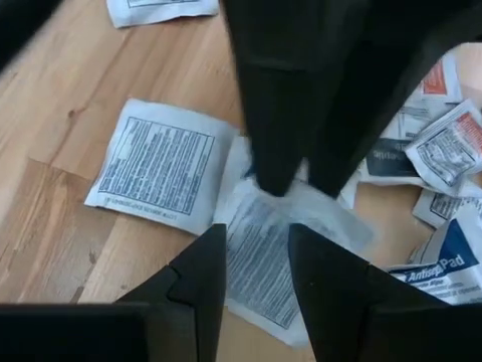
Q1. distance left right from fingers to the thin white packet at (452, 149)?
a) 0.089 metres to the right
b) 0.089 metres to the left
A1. a)

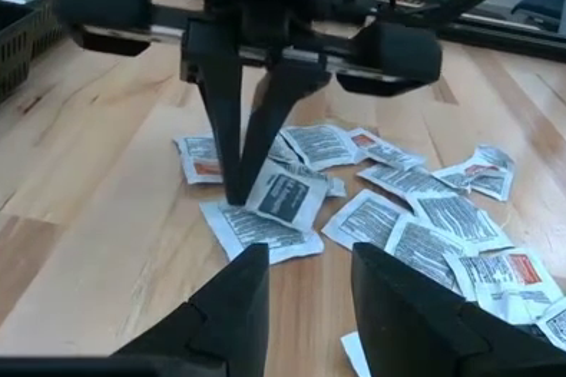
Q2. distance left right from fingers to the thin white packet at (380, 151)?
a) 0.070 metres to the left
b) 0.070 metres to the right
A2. b)

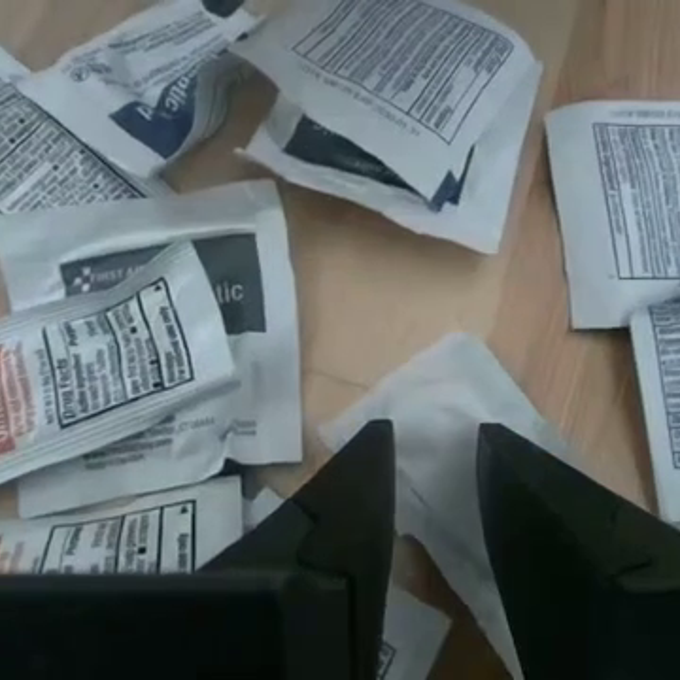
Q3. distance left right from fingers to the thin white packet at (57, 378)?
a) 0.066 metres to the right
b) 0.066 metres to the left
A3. b)

